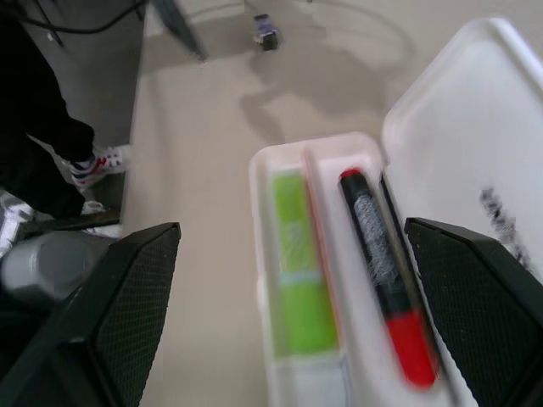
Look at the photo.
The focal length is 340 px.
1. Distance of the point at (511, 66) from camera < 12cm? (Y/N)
N
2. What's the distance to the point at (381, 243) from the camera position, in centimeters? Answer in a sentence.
The point at (381, 243) has a depth from the camera of 18.6cm.
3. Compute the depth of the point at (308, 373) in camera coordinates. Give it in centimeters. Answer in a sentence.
Relative to the camera, the point at (308, 373) sits at a depth of 17.1cm.
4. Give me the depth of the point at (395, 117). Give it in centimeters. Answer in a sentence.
From where the picture was taken, the point at (395, 117) is about 21.5cm away.
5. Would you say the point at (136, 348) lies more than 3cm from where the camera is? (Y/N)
Y
